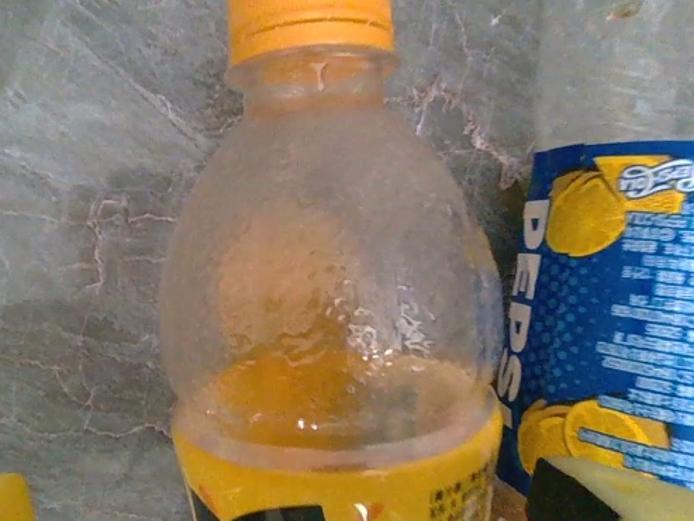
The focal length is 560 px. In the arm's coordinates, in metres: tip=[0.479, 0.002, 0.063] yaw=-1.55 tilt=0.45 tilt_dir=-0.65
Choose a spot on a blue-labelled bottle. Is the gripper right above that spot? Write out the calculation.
Blue-labelled bottle: pixel (622, 324)
Going straight down, the gripper lands at: (277, 486)
Gap right in the image ≈ 0.070 m
Gap up in the image ≈ 0.024 m
Image right, in the arm's axes = (cos(yaw), sin(yaw)) = (cos(-1.55), sin(-1.55)) = (0.021, -1.000)
Image up, in the arm's axes = (-sin(yaw), cos(yaw)) = (1.000, 0.021)
Move = gap right * image right + gap up * image up = 0.070 * (0.021, -1.000) + 0.024 * (1.000, 0.021) = (0.025, -0.069) m
Target = tip + move = (0.479, 0.002) + (0.025, -0.069) = (0.504, -0.067) m
Distance to move = sqrt(0.025^2 + (-0.069)^2) = 0.073 m
Lined up (within 0.02 m)? 0.073 >= 0.02, so no
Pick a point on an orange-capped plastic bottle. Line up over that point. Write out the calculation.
Orange-capped plastic bottle: pixel (320, 296)
Going straight down, the gripper lands at: (277, 486)
Gap right in the image ≈ 0.007 m
Gap up in the image ≈ 0.033 m
Image right, in the arm's axes = (cos(yaw), sin(yaw)) = (cos(-1.55), sin(-1.55)) = (0.021, -1.000)
Image up, in the arm's axes = (-sin(yaw), cos(yaw)) = (1.000, 0.021)
Move = gap right * image right + gap up * image up = 0.007 * (0.021, -1.000) + 0.033 * (1.000, 0.021) = (0.033, -0.006) m
Target = tip + move = (0.479, 0.002) + (0.033, -0.006) = (0.512, -0.004) m
Distance to move = sqrt(0.033^2 + (-0.006)^2) = 0.034 m
Lined up before the move (within 0.02 m)? 0.034 >= 0.02, so no
